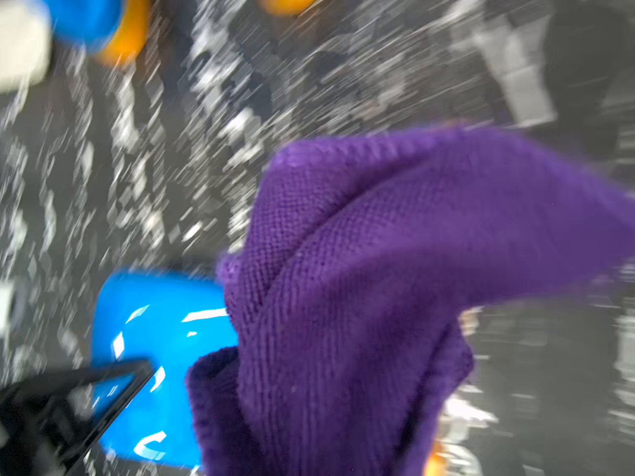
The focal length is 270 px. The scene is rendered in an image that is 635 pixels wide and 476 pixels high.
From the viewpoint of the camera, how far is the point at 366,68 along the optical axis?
21.7 centimetres

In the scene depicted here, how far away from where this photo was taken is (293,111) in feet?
0.760

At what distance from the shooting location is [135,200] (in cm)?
27.1

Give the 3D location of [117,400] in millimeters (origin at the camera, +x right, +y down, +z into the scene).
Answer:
(-159, 121, 210)

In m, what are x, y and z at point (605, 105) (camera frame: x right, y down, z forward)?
(0.195, -0.084, 0.181)

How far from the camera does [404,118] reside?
0.691 feet

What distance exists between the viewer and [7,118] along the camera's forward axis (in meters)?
0.312

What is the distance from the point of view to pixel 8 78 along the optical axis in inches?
12.06

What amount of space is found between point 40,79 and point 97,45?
0.400 ft

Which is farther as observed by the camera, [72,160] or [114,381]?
[72,160]

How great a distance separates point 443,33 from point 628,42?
116 mm

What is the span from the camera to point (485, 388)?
0.197 meters

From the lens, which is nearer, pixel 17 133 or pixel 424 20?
pixel 424 20

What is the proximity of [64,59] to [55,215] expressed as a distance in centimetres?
15.9

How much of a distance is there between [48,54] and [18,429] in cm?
34.6

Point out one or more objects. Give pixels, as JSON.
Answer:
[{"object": "dark-purple cloth", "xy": [360, 288]}]

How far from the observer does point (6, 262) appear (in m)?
0.316

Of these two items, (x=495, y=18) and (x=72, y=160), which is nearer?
(x=495, y=18)
